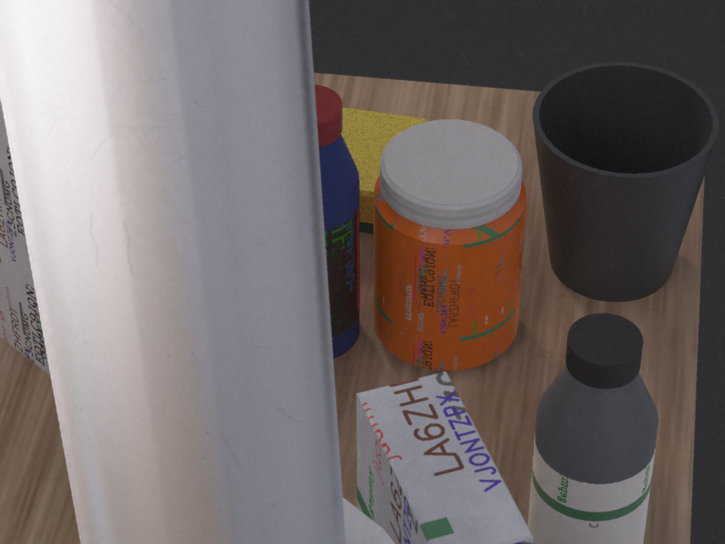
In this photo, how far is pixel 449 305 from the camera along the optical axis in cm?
103.4

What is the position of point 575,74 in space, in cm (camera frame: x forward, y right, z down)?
(109.5, 10.5, -9.7)

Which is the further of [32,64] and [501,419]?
[501,419]

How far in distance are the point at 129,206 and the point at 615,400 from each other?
15.32 inches

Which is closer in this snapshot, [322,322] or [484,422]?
[322,322]

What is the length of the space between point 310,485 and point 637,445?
30.3cm

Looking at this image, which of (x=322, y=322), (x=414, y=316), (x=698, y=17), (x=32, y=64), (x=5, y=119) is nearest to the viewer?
(x=32, y=64)

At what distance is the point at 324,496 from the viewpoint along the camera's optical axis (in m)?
0.630

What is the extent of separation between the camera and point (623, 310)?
1.103m

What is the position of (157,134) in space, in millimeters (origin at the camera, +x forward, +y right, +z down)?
(522, -48, -32)

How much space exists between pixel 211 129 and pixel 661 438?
0.553 meters

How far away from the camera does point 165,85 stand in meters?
0.513

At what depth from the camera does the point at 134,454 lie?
592 mm

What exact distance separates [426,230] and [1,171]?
0.632ft

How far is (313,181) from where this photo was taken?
0.571 m

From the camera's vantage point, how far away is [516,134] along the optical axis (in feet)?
3.951

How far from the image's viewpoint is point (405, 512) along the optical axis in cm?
77.5
